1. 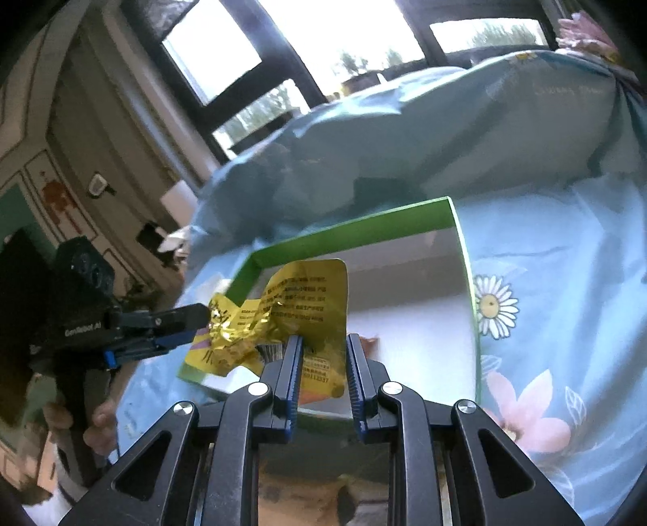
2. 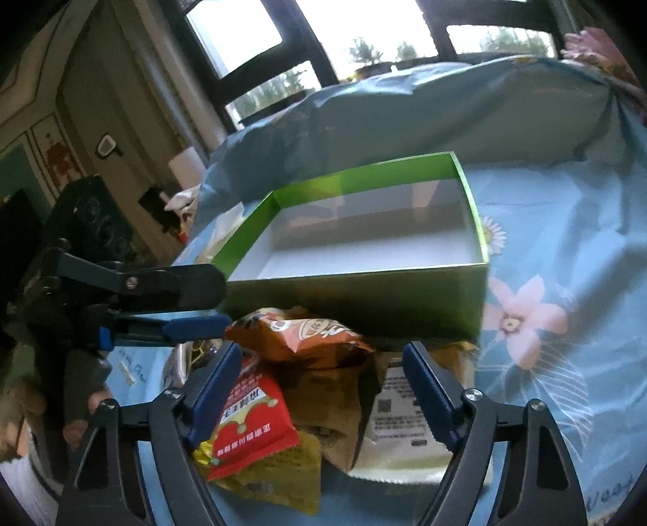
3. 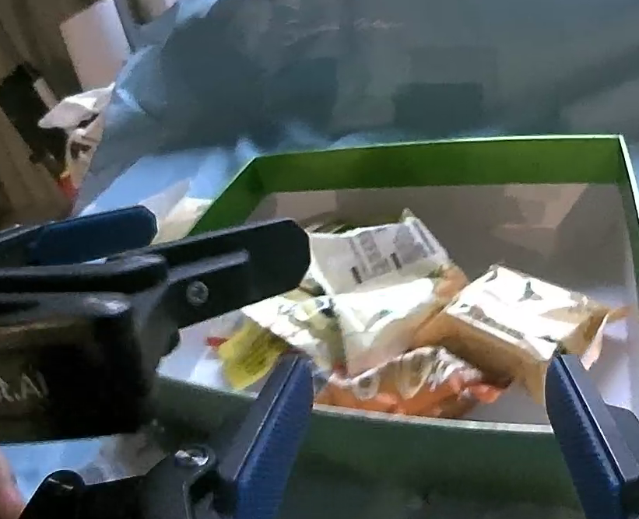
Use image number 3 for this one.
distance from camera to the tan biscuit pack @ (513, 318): 21 centimetres
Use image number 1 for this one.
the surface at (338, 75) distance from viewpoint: 85 centimetres
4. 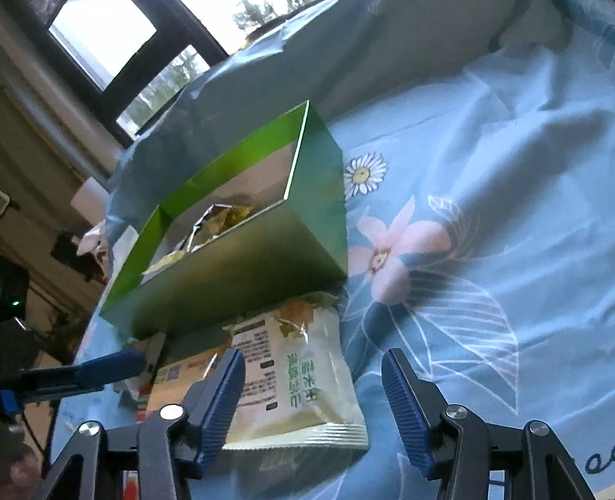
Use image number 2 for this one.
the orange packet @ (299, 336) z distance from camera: 14 centimetres
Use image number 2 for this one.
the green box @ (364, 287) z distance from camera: 16 centimetres
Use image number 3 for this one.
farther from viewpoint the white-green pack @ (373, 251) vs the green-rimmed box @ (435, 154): the green-rimmed box
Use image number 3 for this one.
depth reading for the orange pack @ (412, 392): 18 centimetres
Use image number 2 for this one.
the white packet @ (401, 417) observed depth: 12 centimetres
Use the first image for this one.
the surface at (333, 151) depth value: 42 centimetres
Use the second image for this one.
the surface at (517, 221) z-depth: 21 centimetres
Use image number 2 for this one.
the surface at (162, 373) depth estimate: 25 centimetres
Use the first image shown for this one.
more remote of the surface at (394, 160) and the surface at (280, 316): the surface at (394, 160)
